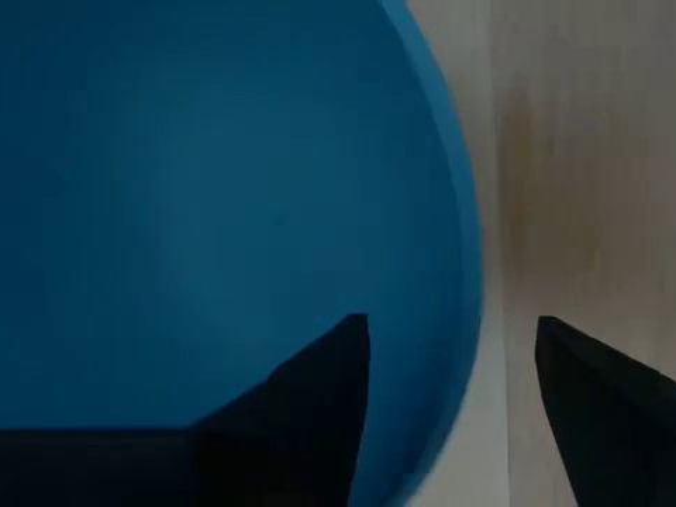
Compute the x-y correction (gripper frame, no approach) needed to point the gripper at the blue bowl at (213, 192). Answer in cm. The gripper should go 7.9 cm left and 2.0 cm up.
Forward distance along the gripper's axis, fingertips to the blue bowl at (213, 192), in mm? Approximately 63 mm.
